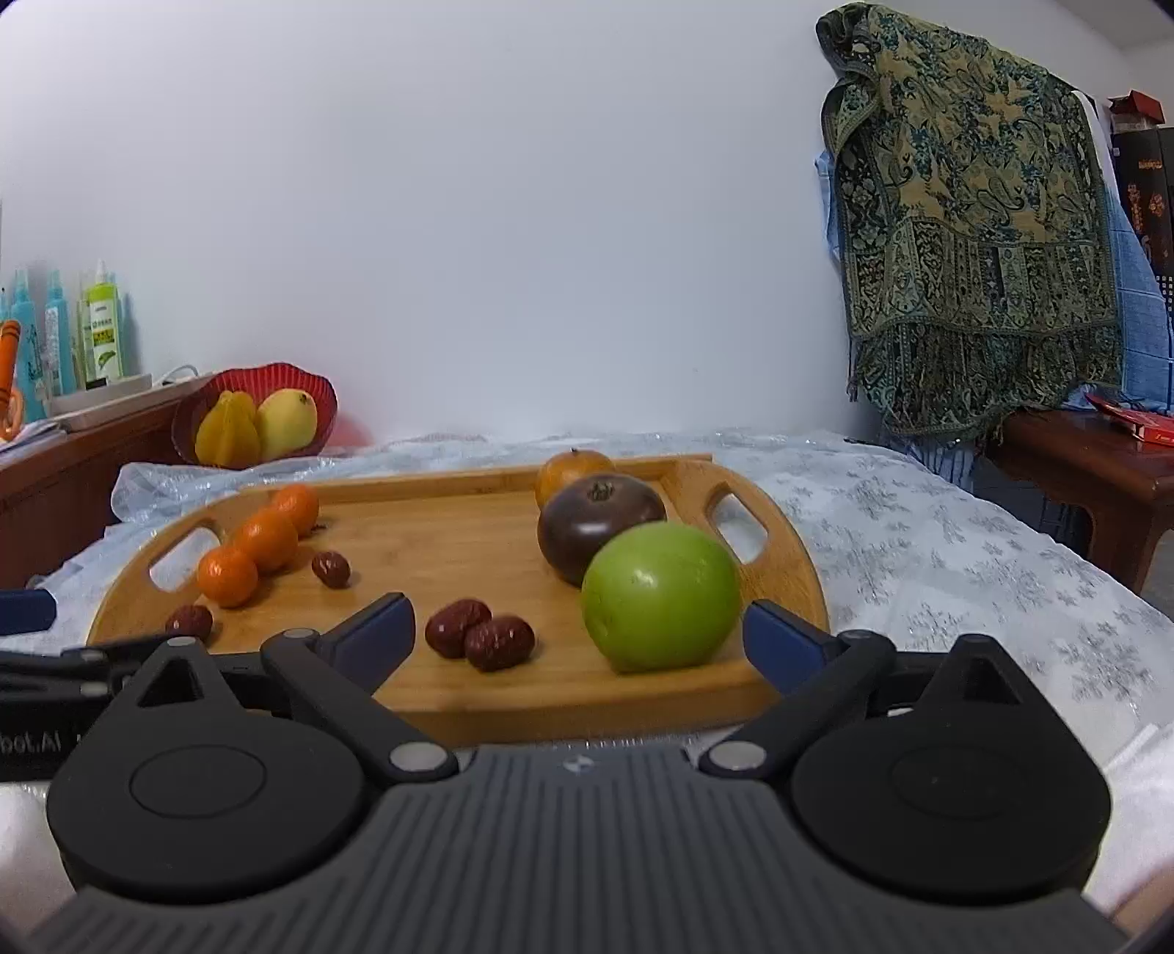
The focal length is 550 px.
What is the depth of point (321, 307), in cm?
68.5
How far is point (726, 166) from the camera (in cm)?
64.5
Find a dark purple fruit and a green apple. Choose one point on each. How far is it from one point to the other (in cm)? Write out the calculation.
Dark purple fruit: pixel (593, 508), depth ~ 26.2 cm
Green apple: pixel (662, 601), depth ~ 17.8 cm
Difference in the image plane ~ 3.3 cm
Depth difference = 26.2 - 17.8 = 8.4 cm
Total distance = sqrt(difference in the image plane**2 + depth difference**2) = sqrt(3.3**2 + 8.4**2) = 9.0 cm
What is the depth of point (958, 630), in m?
0.214
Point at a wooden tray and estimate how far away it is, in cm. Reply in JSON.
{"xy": [442, 538], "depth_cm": 33.5}
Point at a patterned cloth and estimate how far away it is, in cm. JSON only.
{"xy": [980, 299], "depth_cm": 57.9}
